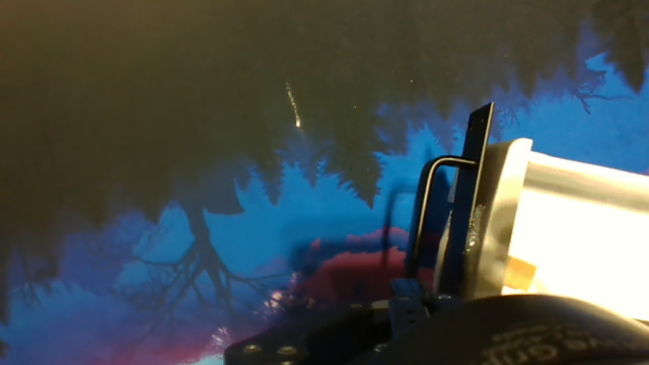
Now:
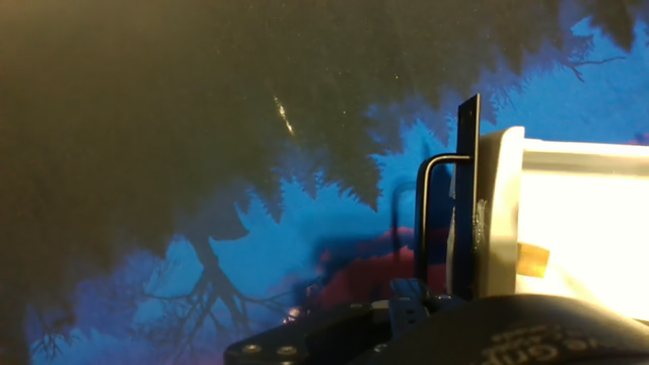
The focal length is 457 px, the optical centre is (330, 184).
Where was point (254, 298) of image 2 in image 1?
[239, 276]
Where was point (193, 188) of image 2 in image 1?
[195, 158]
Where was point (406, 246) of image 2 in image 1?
[395, 247]
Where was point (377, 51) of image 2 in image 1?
[396, 52]
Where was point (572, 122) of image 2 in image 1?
[573, 151]
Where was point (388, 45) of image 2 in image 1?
[408, 48]
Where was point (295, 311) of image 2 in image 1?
[278, 295]
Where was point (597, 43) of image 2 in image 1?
[609, 79]
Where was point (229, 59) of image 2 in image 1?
[251, 37]
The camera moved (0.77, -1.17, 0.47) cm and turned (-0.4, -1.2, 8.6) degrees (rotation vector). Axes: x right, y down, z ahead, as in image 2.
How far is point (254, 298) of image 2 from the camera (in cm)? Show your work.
In image 1: (239, 276)
Lens distortion: small
Corrected for the turn = (239, 276) rotated by (0.4, 1.2, -8.6) degrees = (263, 284)
Parallax in y = 284 - 298 = -14 px
Pixels from centre = 284 - 184 = 100 px
Depth = (focal length · move down - pixels from centre · move ahead) / parallax = (457 · (-1.17) - 100 · 0.47) / (-14) = (-534.69 - 47) / (-14) = -581.69 / (-14) = 41.5 cm
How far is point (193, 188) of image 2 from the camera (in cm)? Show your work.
In image 1: (195, 158)
Lens distortion: small
Corrected for the turn = (195, 158) rotated by (0.4, 1.2, -8.6) degrees = (203, 175)
Parallax in y = 175 - 188 = -13 px
Pixels from centre = 175 - 184 = -9 px
Depth = (focal length · move down - pixels from centre · move ahead) / parallax = (457 · (-1.17) - (-9) · 0.47) / (-13) = (-534.69 - (-4.23)) / (-13) = -530.46 / (-13) = 40.8 cm
